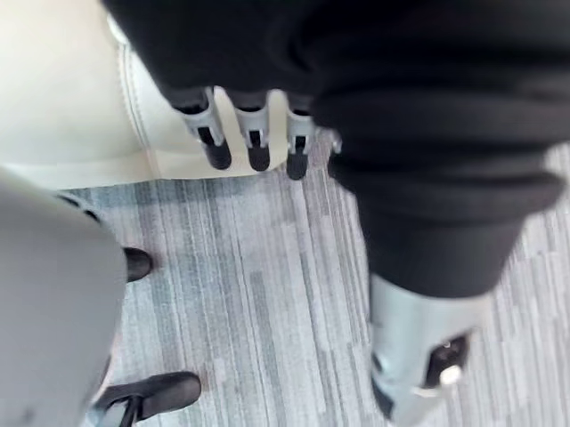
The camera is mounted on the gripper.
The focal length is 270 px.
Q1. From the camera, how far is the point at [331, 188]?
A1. 66.1 cm

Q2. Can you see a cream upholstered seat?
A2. yes

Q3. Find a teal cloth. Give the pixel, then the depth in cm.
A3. The camera can't see the teal cloth from here.

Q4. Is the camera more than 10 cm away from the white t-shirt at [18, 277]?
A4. I can't answer that: there isn't a white t-shirt in the photo.

